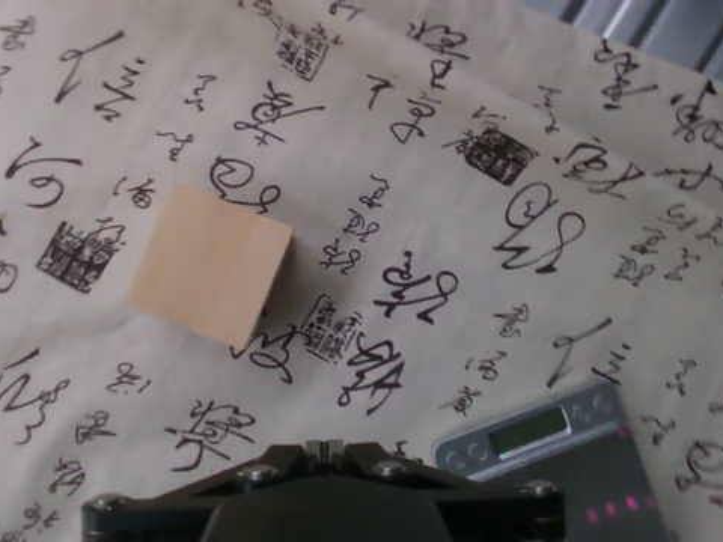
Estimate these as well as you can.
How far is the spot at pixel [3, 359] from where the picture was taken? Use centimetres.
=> Approximately 36.0 cm.
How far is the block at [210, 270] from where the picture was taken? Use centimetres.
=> Approximately 31.2 cm.
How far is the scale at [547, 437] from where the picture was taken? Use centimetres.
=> Approximately 35.6 cm.
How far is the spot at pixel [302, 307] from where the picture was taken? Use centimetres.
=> Approximately 36.8 cm.
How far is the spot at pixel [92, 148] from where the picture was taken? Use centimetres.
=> Approximately 37.2 cm.
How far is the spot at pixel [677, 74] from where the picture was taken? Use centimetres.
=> Approximately 38.5 cm.
